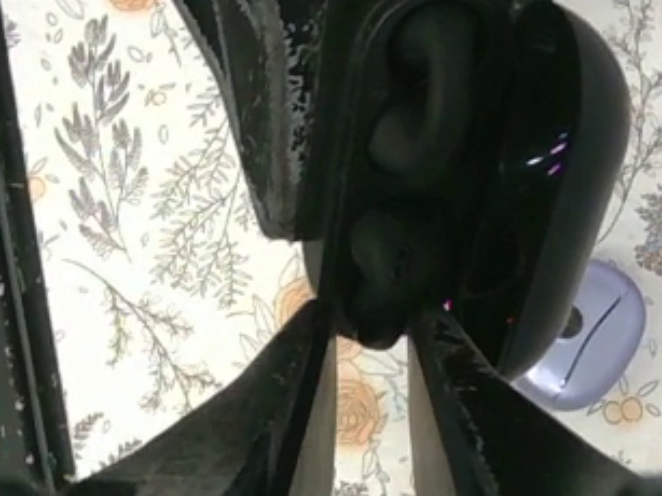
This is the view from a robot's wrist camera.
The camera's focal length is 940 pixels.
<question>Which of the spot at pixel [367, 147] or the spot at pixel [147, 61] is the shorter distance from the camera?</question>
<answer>the spot at pixel [367, 147]</answer>
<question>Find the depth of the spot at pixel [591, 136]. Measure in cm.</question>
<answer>11.9 cm</answer>
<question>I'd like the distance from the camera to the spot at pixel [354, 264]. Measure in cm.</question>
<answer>14.6 cm</answer>
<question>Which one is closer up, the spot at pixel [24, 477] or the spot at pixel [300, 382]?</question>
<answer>the spot at pixel [300, 382]</answer>
